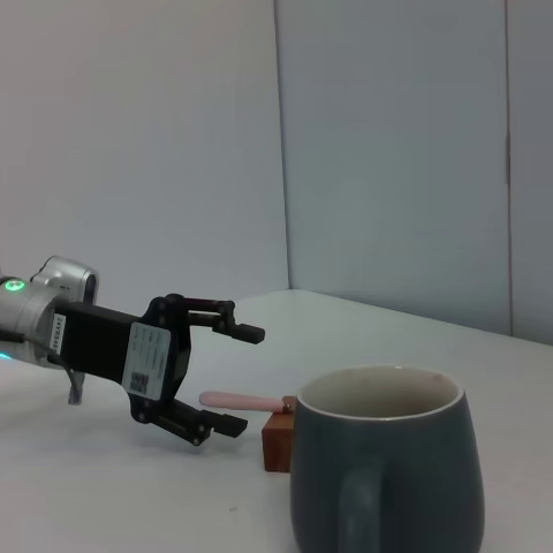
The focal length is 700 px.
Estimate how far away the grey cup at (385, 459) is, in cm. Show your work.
Actual size ≈ 8.4 cm
Opposite edges: (293, 459), (477, 459)
Size in the image = 477 - 293 = 184 px
Distance = focal length · actual size / size in the image = 700 · 8.4 / 184 = 32.0 cm
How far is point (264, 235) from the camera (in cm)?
102.8
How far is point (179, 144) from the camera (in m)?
0.928
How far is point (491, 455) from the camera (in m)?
0.464
